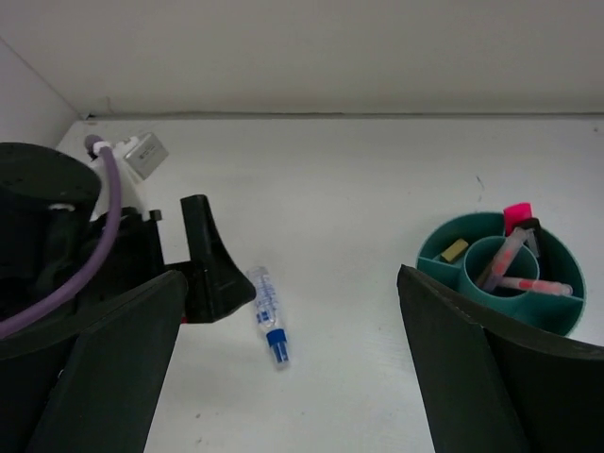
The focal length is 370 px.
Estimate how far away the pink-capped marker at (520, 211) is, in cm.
33.5
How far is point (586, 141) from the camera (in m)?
0.512
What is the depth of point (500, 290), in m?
0.356
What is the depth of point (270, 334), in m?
0.449
